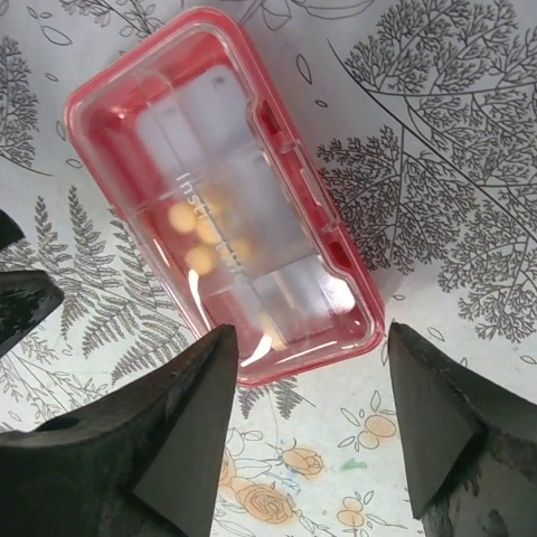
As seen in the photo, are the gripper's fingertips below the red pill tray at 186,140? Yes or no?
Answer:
Yes
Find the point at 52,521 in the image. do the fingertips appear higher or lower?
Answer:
Higher
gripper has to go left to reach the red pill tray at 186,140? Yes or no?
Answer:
Yes
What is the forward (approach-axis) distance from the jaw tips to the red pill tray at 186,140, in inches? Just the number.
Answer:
2.1
